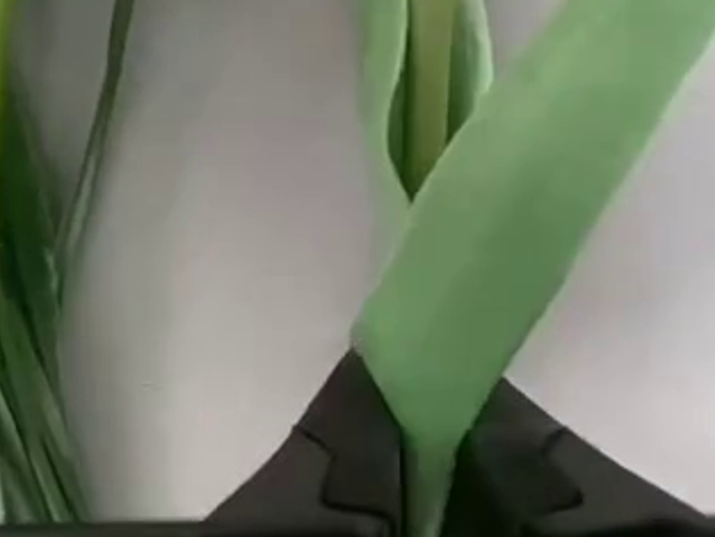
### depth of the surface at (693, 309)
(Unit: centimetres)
About 11.2 cm from the camera.

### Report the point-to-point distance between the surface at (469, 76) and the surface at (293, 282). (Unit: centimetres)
I get 4.0 cm.

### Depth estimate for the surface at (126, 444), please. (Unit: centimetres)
About 12.8 cm.

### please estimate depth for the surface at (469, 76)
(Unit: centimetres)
It's roughly 9.8 cm from the lens.

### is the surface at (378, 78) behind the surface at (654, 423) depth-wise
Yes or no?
No

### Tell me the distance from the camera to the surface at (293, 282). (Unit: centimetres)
Roughly 11.3 cm.

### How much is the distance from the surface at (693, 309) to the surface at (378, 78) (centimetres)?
It's about 5.9 cm.

